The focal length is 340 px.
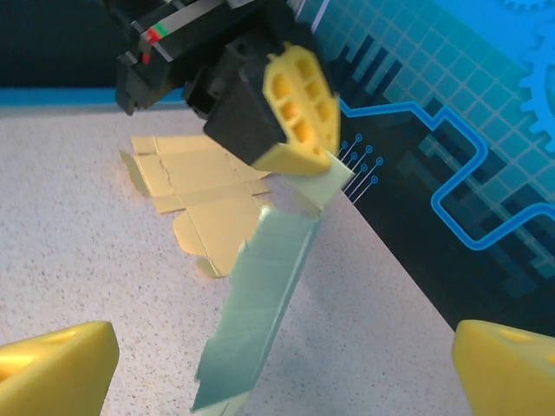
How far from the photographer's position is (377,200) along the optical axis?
754 millimetres

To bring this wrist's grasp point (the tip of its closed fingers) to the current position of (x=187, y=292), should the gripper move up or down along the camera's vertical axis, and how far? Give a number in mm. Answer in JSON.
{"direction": "down", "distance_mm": 88}

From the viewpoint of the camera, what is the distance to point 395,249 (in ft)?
2.44

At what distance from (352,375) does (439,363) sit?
19.6 centimetres

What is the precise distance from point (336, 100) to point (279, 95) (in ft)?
0.12

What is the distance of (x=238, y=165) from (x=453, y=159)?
422mm

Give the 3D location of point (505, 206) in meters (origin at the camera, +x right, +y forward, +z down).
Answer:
(0.382, 0.567, -0.008)

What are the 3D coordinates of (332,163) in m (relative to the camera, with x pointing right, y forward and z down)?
(0.028, 0.180, -0.026)

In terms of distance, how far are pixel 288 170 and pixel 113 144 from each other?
56.0 centimetres

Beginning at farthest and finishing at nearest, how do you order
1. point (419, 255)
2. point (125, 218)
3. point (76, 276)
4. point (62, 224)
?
point (419, 255)
point (125, 218)
point (62, 224)
point (76, 276)

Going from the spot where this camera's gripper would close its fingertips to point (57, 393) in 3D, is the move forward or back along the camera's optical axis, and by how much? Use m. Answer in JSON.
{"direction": "back", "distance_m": 0.022}

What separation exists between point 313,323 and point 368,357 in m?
0.11

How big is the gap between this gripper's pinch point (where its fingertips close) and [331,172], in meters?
0.11

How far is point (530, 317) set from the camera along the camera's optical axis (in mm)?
572

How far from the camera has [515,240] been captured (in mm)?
566

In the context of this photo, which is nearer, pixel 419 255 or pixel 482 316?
pixel 482 316

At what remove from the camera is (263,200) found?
0.69m

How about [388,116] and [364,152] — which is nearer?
[388,116]

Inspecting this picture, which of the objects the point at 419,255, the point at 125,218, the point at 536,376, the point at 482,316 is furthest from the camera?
the point at 419,255

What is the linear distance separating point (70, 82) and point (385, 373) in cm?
80.8

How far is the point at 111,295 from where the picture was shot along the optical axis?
464 mm

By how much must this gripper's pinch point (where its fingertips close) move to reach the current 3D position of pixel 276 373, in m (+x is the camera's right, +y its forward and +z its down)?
(-0.005, 0.394, 0.200)

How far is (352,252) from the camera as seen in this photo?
704 millimetres

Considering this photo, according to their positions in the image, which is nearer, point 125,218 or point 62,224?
point 62,224

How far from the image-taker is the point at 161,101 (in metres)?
0.78

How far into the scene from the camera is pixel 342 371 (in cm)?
52.9

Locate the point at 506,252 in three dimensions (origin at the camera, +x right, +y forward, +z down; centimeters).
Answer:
(39.2, 57.8, 7.1)
